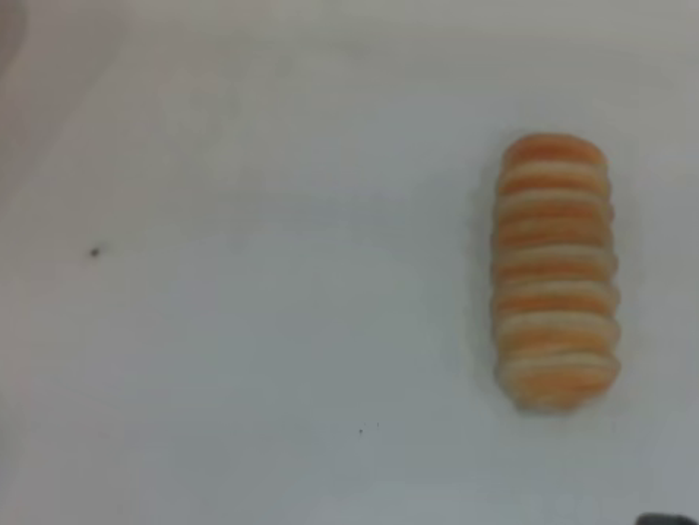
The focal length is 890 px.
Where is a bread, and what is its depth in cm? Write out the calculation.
Location: (556, 299)
Endpoints: (555, 135), (555, 410)
Size in the image = 410 − 135 = 275 px
Real size ≈ 14.2 cm
Depth = focal length × real size ÷ size in the image = 890 × 14.2 ÷ 275 = 46.0 cm
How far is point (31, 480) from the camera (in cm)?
45.1
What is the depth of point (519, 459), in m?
0.446
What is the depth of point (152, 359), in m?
0.468
